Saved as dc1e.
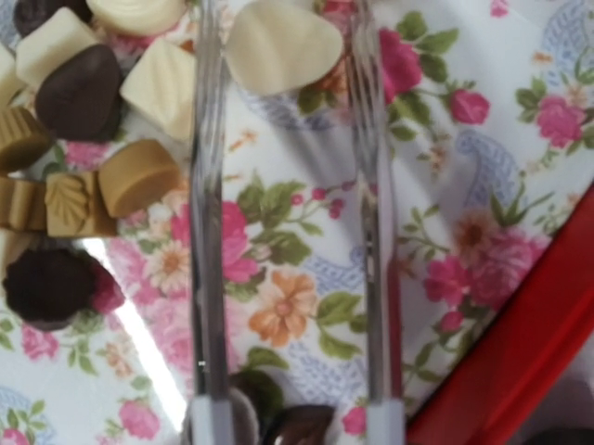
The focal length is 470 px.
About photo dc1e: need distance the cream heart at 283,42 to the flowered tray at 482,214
8.2cm
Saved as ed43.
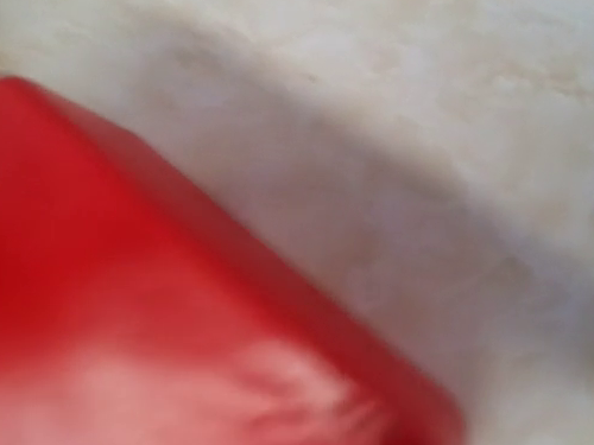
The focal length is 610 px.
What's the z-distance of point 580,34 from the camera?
17.8cm
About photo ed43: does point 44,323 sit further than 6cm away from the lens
yes
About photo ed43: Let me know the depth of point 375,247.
19.2cm
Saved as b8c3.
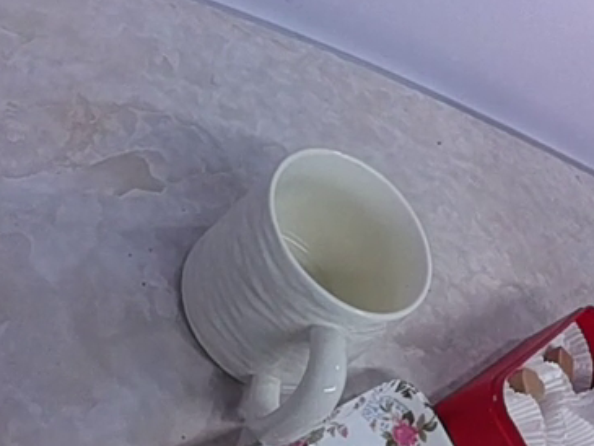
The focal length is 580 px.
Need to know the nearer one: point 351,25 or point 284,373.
point 284,373
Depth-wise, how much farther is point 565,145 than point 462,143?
18.2cm
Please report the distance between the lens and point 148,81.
35.7cm
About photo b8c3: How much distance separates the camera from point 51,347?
23.3cm
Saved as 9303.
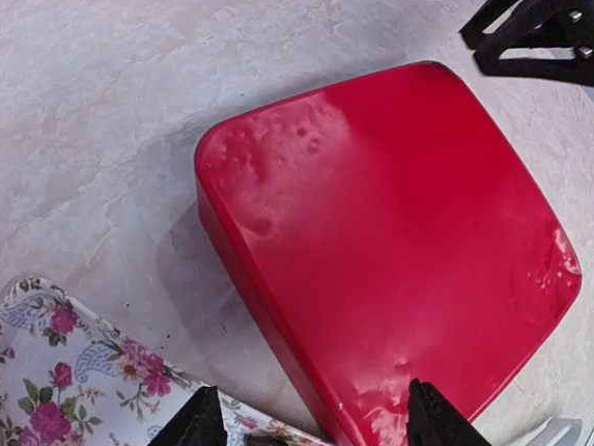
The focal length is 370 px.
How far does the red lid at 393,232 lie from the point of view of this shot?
16.7cm
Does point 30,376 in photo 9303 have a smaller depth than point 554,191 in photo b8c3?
yes
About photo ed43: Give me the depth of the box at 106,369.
14.3cm
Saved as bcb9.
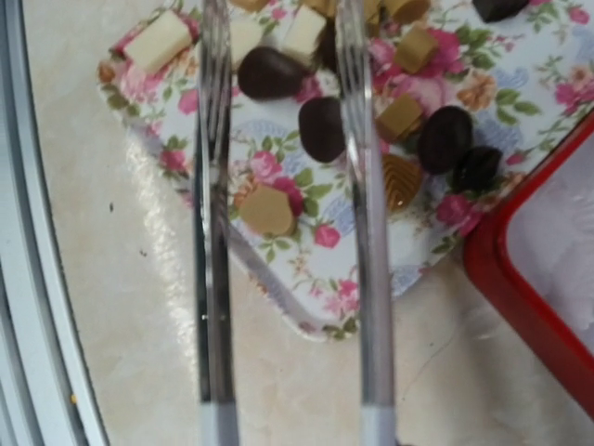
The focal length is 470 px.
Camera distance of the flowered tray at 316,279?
23.8cm
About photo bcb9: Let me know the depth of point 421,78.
24.9cm
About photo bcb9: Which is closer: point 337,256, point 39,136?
point 337,256
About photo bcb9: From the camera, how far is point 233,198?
25.0cm
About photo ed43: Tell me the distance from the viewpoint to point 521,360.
17.2cm
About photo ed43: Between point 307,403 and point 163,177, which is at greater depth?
point 163,177
